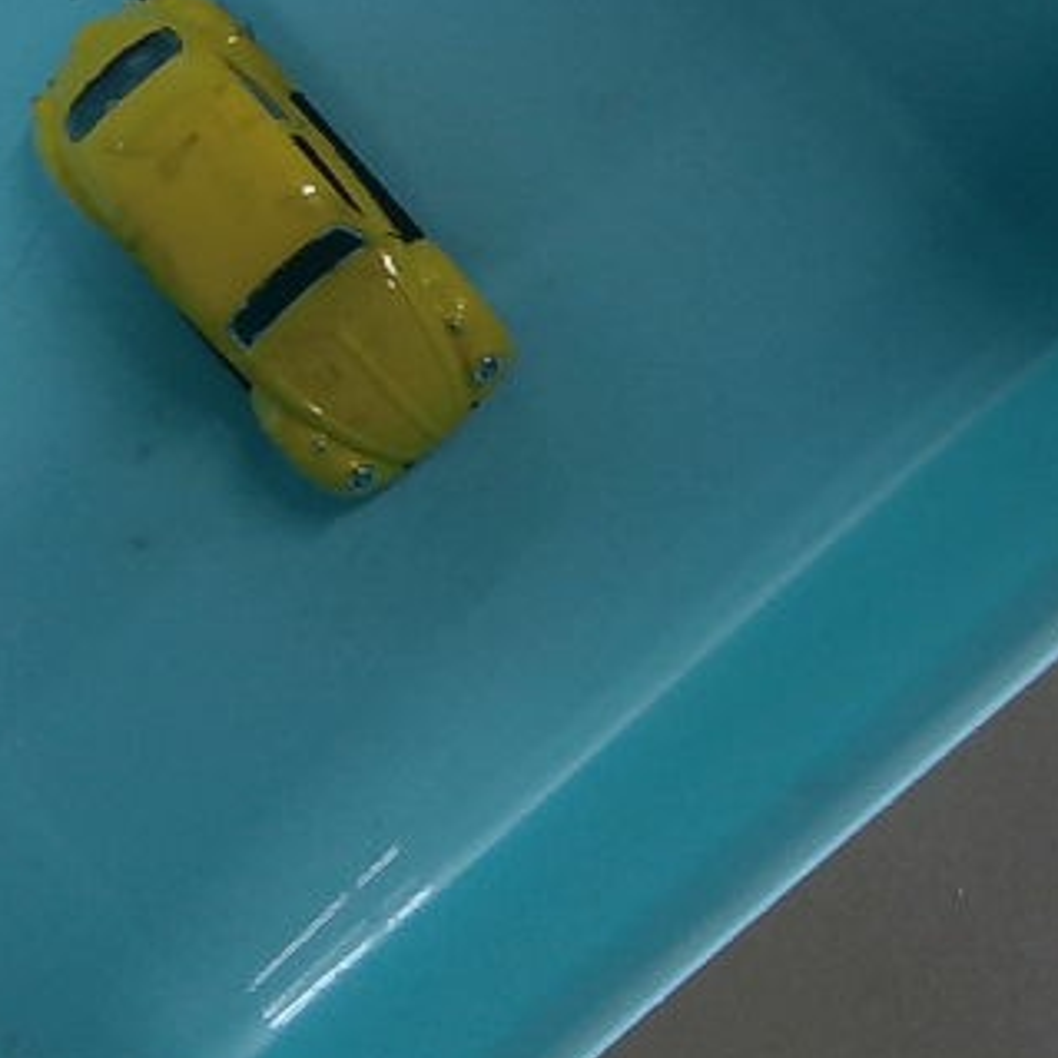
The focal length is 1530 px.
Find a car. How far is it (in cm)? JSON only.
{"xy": [363, 343], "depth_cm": 29.2}
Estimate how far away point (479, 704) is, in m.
0.312
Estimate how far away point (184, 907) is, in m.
0.314
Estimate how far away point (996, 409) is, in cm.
30.5
